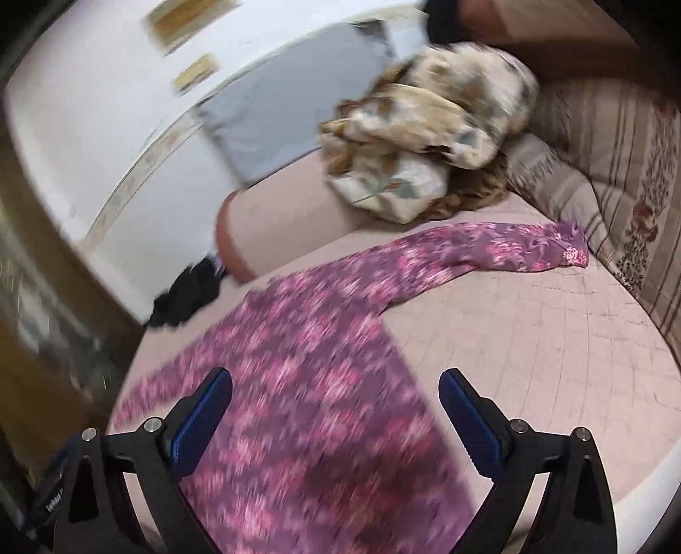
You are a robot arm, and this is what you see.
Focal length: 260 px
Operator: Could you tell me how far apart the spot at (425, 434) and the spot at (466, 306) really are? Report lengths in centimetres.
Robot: 18.3 cm
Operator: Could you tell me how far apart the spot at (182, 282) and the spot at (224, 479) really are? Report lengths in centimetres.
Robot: 61.8 cm
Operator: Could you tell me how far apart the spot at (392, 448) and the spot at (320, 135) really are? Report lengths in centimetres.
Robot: 64.0 cm
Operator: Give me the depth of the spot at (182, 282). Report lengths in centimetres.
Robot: 71.3 cm
